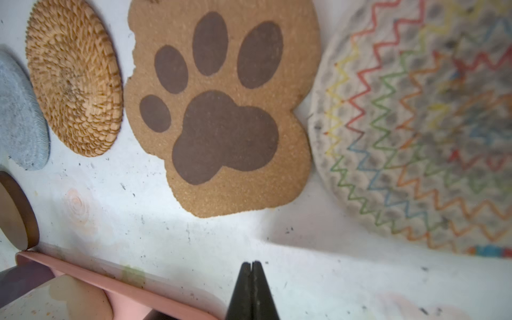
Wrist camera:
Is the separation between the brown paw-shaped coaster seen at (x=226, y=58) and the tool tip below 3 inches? No
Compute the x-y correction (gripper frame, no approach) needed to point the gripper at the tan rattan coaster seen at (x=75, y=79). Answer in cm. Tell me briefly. Shift 12.6 centimetres to the left and 8.4 centimetres up.
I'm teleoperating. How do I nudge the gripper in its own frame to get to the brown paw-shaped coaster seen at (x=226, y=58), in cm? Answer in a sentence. Go 1.0 centimetres to the left, 9.3 centimetres up and 3.5 centimetres forward.
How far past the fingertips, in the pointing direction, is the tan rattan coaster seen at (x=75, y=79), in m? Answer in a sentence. The forward offset of the tan rattan coaster seen at (x=75, y=79) from the gripper's fingertips along the gripper's axis is 0.085 metres.
